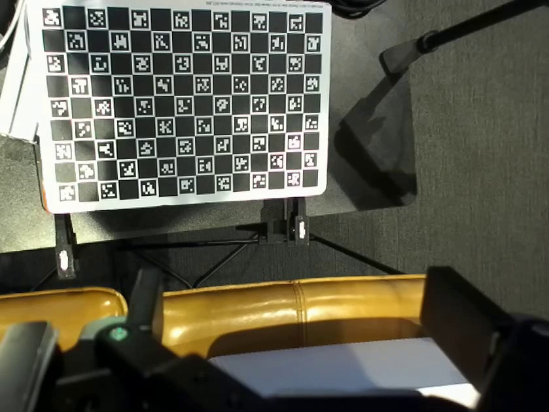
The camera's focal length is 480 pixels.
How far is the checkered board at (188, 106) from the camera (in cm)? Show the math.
Actual size ≈ 29.9 cm
Opposite edges: (37, 106), (328, 106)
Size in pixels = 328 - 37 = 291 px
Depth = focal length × actual size / size in pixels = 480 × 29.9 / 291 = 49.3 cm
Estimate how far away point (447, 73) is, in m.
1.513
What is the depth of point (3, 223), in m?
0.515
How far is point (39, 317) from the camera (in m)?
0.534
